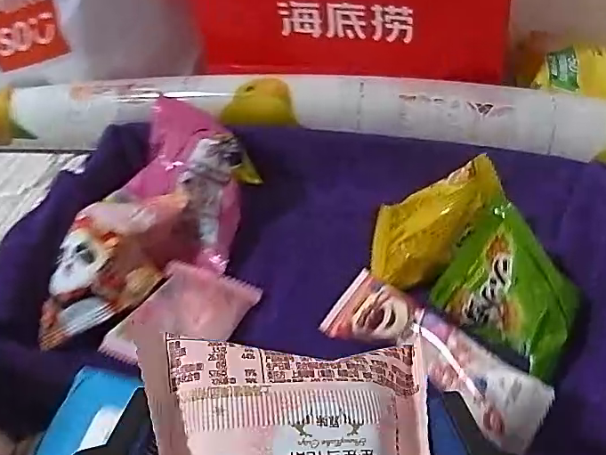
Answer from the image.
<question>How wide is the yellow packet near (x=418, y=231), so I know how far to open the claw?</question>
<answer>~36 millimeters</answer>
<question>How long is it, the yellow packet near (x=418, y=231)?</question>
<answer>~79 millimeters</answer>
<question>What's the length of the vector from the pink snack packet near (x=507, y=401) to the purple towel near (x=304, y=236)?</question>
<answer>~165 millimeters</answer>
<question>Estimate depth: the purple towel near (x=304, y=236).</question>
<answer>~328 millimeters</answer>
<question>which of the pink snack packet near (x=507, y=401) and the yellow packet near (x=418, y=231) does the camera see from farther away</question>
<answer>the yellow packet</answer>
